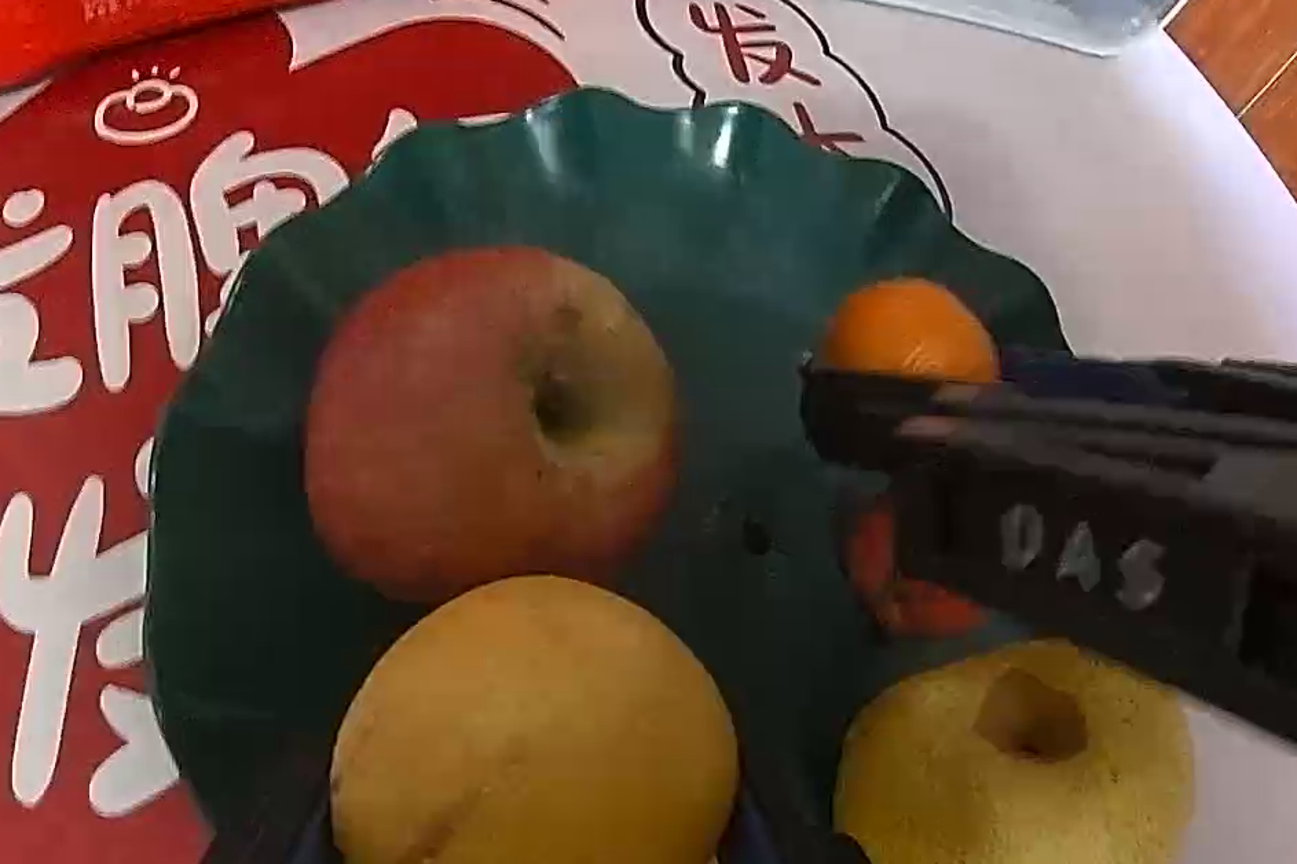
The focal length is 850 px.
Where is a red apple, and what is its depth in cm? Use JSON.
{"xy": [488, 425], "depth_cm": 12.4}
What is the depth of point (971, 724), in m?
0.127
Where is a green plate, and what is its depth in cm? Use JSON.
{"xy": [667, 233], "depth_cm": 19.9}
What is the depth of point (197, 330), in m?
0.188
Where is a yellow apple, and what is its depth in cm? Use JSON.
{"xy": [1011, 797], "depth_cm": 11.2}
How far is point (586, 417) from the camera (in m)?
0.131
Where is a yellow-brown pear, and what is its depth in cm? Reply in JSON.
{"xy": [530, 783], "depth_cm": 8.5}
